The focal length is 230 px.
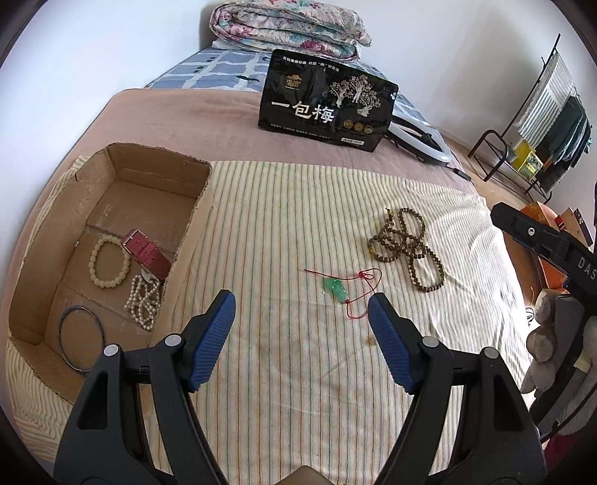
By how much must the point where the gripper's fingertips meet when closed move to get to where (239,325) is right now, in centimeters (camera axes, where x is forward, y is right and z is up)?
(6.8, -5.6, -4.9)

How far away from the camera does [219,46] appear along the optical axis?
73.8 cm

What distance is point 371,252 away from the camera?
0.278 metres

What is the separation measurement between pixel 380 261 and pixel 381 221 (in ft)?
0.217

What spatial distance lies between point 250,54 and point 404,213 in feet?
3.007

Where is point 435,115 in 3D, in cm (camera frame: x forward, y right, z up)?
(149.9, 115.1, 101.4)

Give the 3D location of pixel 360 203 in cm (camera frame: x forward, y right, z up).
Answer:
(32.5, 8.8, 4.7)

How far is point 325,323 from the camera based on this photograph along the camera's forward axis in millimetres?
218

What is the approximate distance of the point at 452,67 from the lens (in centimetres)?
109.8

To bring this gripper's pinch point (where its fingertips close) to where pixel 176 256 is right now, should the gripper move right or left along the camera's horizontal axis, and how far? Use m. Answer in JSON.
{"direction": "left", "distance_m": 0.094}

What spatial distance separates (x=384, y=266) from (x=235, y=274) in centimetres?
17.9

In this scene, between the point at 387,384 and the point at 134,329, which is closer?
the point at 134,329

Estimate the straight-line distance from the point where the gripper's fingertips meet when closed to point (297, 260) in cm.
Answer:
11.9

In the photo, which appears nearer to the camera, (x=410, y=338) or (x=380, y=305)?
(x=410, y=338)

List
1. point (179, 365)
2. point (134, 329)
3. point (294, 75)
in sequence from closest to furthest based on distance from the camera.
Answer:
1. point (179, 365)
2. point (134, 329)
3. point (294, 75)

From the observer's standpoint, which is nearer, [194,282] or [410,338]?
[410,338]

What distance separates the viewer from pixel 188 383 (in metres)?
0.057

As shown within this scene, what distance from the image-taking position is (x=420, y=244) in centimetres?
29.4

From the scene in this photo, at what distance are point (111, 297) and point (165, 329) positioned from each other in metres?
0.081

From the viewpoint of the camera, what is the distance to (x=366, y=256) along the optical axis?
0.904 feet

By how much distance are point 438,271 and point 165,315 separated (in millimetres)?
340

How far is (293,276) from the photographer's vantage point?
0.239 metres

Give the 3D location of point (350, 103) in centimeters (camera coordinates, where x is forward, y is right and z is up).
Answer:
(35.6, 9.0, 23.5)

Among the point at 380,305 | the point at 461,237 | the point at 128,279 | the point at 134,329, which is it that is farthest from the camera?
the point at 461,237

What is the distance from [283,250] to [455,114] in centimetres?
210.3

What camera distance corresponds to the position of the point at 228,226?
0.831 ft

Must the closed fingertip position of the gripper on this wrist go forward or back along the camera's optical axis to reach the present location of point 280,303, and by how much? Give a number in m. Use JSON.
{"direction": "forward", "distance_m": 0.088}
